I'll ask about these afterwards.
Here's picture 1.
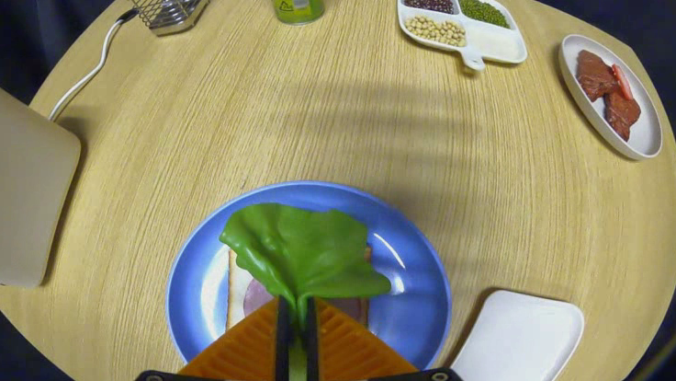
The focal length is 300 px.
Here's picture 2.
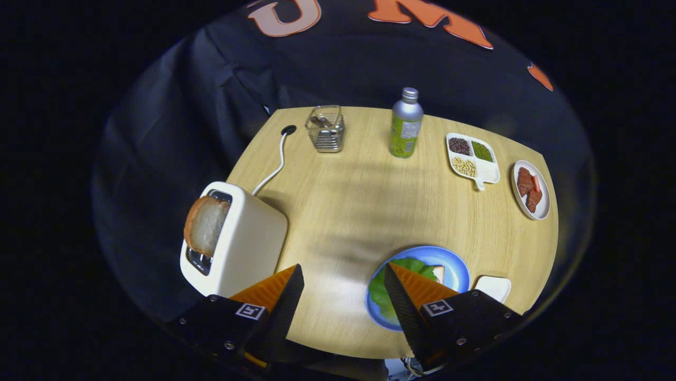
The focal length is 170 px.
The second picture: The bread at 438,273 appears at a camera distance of 0.25 m.
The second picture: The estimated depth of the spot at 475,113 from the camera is 0.39 m.
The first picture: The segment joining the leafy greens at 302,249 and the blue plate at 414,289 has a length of 0.10 m.
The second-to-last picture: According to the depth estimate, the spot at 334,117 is 0.27 m from the camera.
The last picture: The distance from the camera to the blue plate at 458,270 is 0.25 m.
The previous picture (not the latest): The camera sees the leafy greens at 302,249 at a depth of 0.16 m.
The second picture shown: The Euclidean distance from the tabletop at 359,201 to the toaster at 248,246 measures 0.24 m.
